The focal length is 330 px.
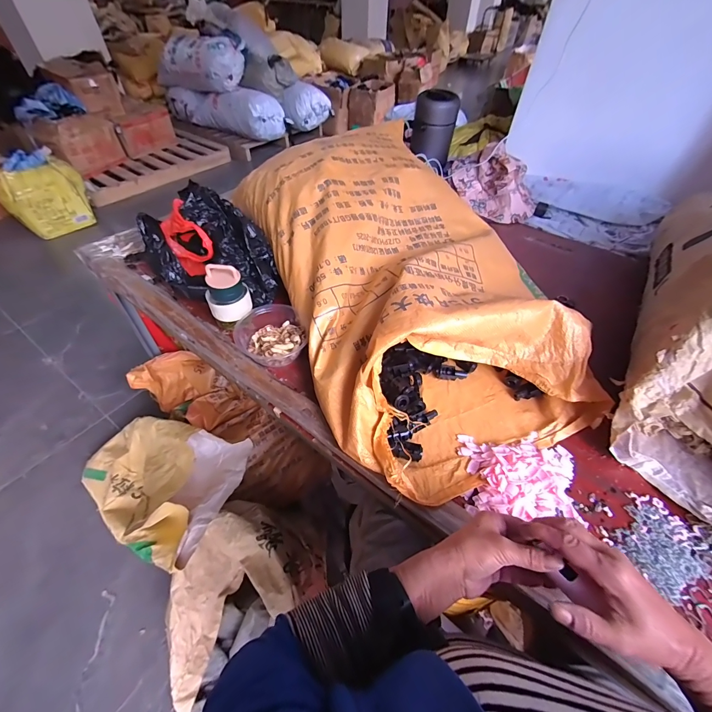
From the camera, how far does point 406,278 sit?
554 millimetres

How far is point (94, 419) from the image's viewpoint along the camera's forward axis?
127.3cm

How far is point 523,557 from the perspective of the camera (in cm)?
31.4

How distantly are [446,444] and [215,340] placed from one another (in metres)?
0.455

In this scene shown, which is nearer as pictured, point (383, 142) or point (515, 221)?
point (383, 142)

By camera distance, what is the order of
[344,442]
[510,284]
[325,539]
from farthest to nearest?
[325,539] → [510,284] → [344,442]

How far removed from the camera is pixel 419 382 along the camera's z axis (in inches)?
21.93

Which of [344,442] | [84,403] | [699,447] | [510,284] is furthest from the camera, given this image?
[84,403]

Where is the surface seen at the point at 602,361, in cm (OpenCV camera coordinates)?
(47.0, 1.1, 63.2)

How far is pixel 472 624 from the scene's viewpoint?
0.896 meters

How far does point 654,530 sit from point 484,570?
306 mm

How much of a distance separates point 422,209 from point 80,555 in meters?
1.324

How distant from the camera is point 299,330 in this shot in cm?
63.6

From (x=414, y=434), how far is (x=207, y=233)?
1.780 feet

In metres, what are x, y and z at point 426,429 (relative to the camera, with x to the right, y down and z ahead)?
(0.114, 0.119, 0.534)

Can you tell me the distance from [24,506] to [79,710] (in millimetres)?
583

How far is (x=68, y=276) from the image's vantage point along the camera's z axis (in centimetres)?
177.1

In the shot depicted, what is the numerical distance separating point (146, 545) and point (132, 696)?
0.369 metres

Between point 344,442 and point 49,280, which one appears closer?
point 344,442

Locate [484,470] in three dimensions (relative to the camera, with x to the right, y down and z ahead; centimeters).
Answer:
(18.6, 16.6, 47.9)

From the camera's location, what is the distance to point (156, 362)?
1.037 meters

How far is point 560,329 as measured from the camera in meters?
0.536

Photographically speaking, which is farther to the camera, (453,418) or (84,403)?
(84,403)
